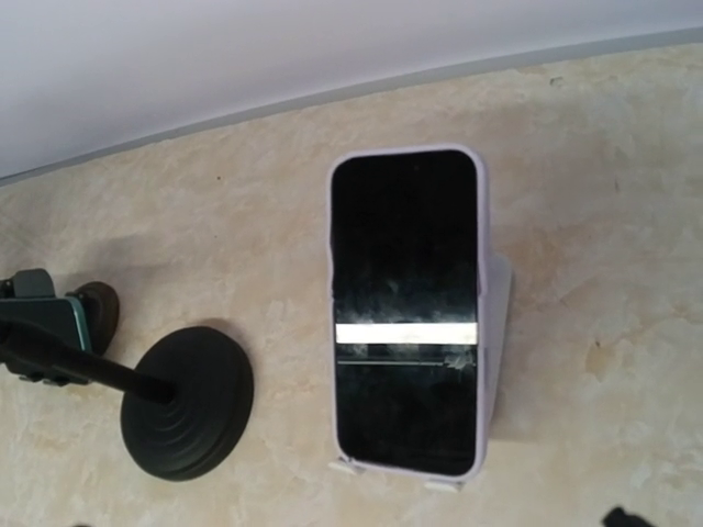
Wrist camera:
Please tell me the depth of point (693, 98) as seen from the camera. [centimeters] 33.2 centimeters
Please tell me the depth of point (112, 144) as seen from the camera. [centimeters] 66.5 centimeters
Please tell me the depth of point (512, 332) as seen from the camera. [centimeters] 31.4 centimeters
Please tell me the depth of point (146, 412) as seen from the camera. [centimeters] 37.6 centimeters
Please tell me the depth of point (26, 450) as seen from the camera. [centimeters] 44.3 centimeters
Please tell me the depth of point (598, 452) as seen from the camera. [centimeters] 26.2 centimeters
